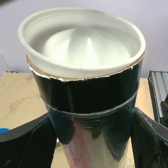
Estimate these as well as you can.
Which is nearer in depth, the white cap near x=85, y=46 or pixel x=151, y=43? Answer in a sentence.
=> Weighing the white cap near x=85, y=46 against pixel x=151, y=43 for camera distance, the nearer is the white cap near x=85, y=46.
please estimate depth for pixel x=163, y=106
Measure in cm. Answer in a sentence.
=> The depth of pixel x=163, y=106 is 50.6 cm.
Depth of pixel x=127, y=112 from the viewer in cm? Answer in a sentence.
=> Pixel x=127, y=112 is at a depth of 9.0 cm.
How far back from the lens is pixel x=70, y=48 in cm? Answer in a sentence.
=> The range from the camera to pixel x=70, y=48 is 9.1 cm.
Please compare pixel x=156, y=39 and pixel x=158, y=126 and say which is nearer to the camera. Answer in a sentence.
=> When pixel x=156, y=39 and pixel x=158, y=126 are compared by distance to the camera, the closer is pixel x=158, y=126.
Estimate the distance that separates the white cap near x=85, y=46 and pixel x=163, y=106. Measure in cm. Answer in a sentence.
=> Taking depth into account, the white cap near x=85, y=46 and pixel x=163, y=106 are 51.6 cm apart.
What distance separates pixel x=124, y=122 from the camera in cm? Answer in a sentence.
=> From where the picture was taken, pixel x=124, y=122 is about 9.4 cm away.
